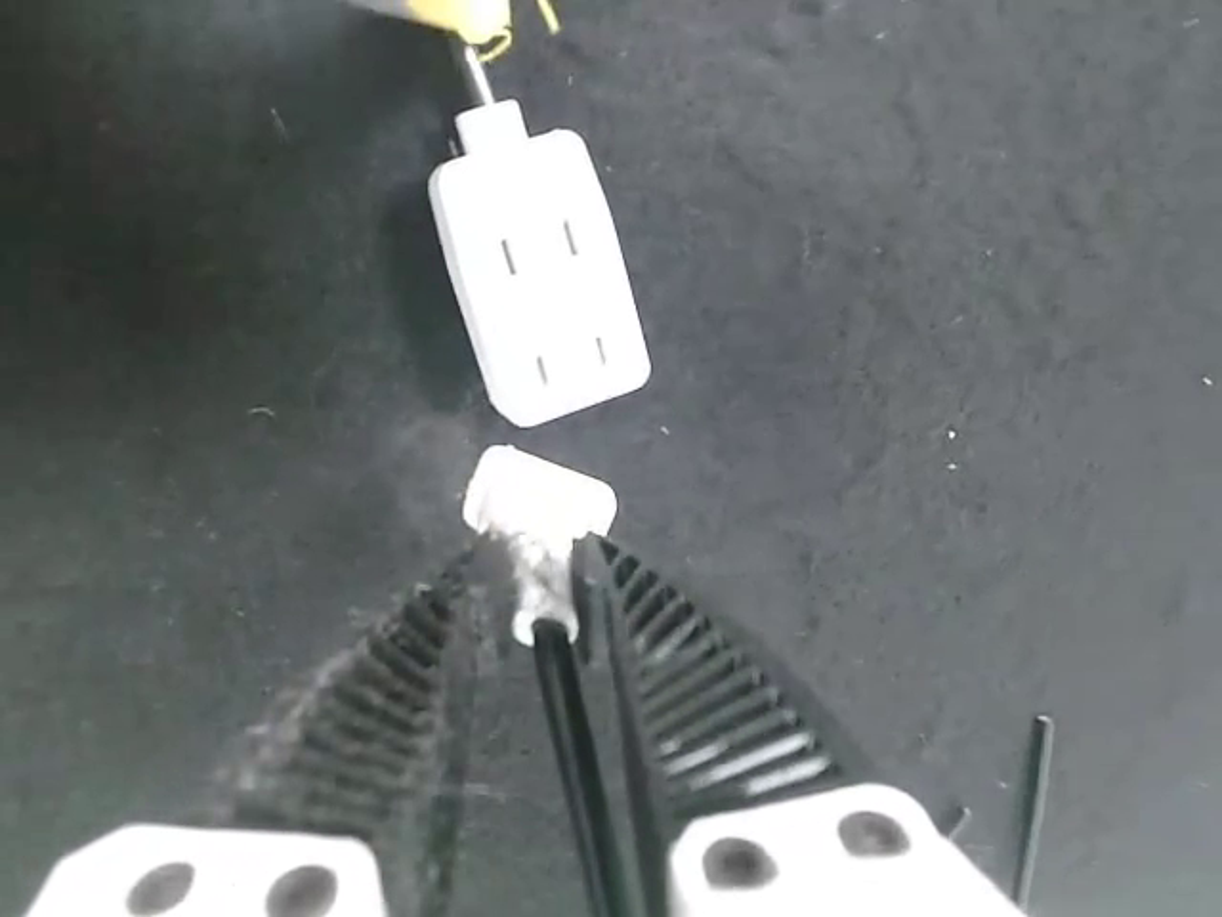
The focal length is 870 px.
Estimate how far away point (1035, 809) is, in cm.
26.7
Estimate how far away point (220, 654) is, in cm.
17.2
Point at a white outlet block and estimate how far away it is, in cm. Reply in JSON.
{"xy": [537, 287], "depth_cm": 15.3}
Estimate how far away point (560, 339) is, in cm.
15.5
